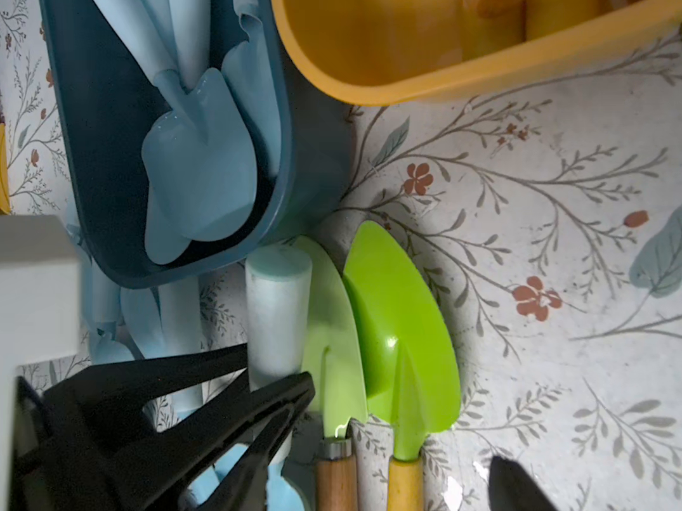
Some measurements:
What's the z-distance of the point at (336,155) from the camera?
7.8 in.
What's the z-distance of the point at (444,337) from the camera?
7.5 in.
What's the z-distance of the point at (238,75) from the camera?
8.8 in.
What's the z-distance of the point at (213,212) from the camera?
9.3 in.
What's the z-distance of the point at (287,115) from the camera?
6.5 in.
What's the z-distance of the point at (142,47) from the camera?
10.2 in.
